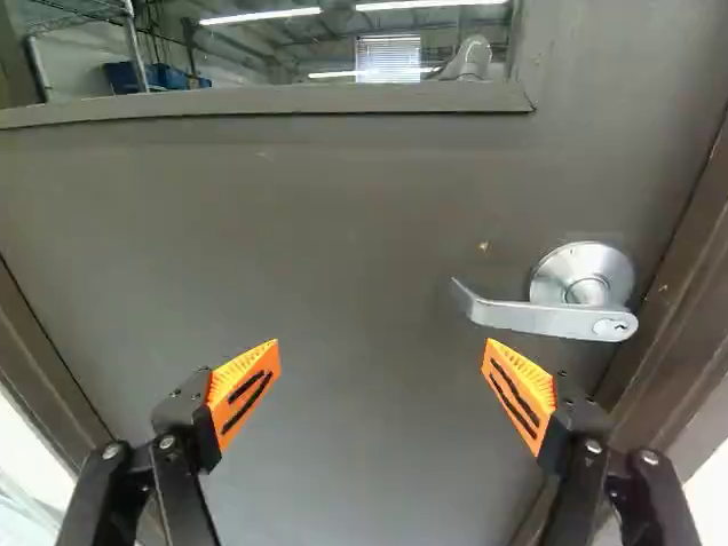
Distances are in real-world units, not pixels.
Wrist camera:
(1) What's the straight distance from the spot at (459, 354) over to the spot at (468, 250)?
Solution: 13.0 centimetres
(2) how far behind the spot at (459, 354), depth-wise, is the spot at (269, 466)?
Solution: 19.1 centimetres
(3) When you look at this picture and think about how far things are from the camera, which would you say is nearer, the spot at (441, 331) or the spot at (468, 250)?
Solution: the spot at (468, 250)
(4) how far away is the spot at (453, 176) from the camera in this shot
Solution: 25.1 centimetres
